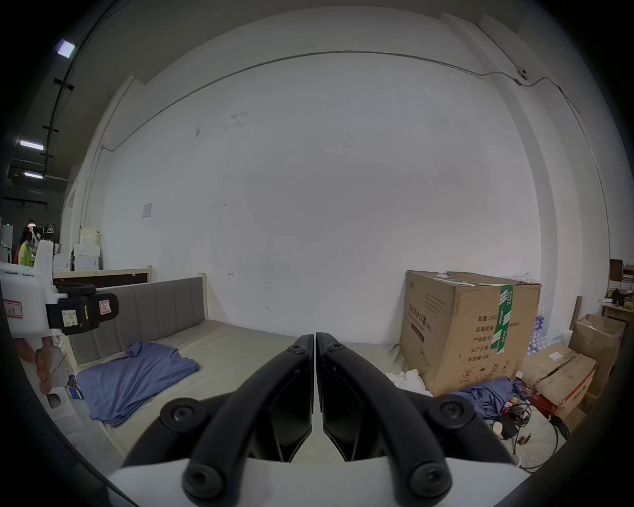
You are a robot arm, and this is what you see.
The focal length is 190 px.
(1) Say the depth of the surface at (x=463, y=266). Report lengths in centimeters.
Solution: 103
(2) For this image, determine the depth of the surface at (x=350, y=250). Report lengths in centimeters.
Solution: 118
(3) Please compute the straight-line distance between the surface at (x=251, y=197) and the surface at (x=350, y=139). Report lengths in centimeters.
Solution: 85
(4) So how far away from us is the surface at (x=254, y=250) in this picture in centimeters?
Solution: 130
